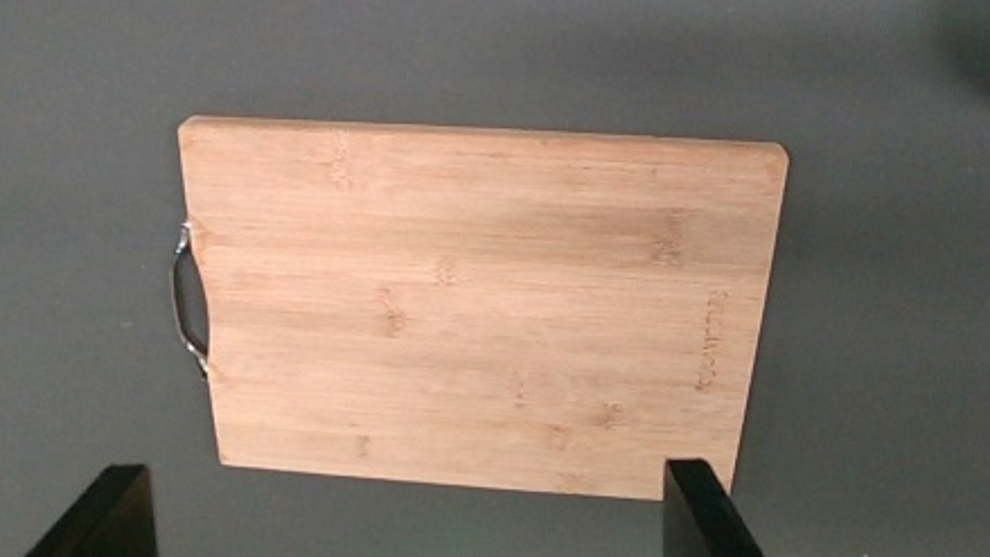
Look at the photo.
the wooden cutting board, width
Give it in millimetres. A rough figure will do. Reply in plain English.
Measured across, the wooden cutting board comes to 321 millimetres.
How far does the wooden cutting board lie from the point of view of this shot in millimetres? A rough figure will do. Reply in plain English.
The distance between the lens and the wooden cutting board is 506 millimetres.
